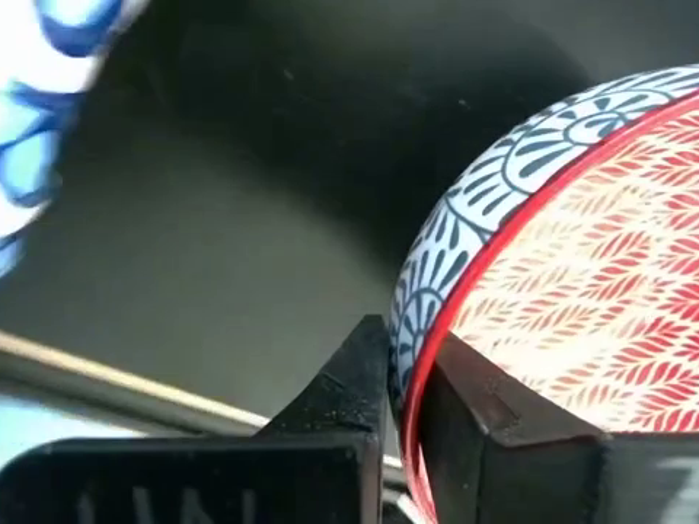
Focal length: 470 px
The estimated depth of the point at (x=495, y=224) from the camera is 0.075 meters.
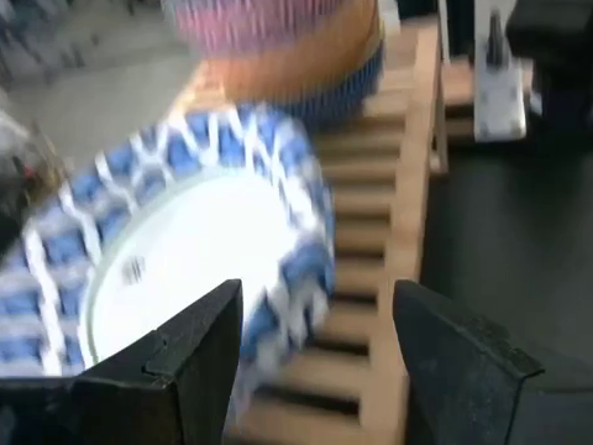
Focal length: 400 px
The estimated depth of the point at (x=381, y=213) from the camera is 0.237 meters.
